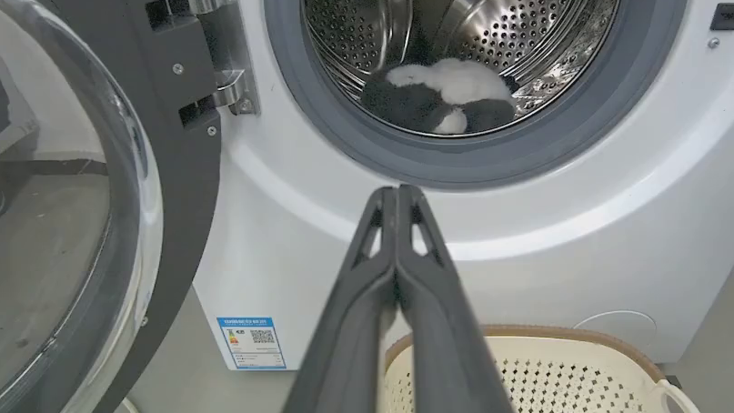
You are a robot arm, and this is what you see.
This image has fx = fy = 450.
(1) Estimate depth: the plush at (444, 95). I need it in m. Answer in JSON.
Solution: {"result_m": 0.56}
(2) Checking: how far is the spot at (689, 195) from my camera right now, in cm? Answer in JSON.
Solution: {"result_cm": 41}
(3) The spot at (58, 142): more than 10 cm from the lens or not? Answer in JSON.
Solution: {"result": true}
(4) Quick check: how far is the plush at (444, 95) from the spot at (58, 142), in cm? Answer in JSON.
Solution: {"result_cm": 42}
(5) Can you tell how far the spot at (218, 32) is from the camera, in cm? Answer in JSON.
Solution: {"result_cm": 36}
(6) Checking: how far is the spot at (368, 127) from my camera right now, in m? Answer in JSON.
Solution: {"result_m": 0.47}
